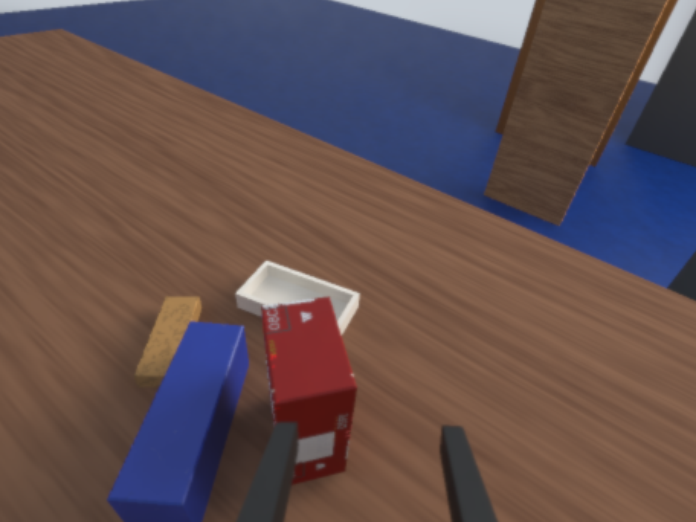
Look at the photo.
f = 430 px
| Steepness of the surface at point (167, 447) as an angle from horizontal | 0 degrees |
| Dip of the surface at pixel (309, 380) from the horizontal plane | 0 degrees |
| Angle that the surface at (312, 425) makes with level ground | 90 degrees |
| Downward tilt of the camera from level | 41 degrees |
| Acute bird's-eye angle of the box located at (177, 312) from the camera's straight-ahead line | 5 degrees |
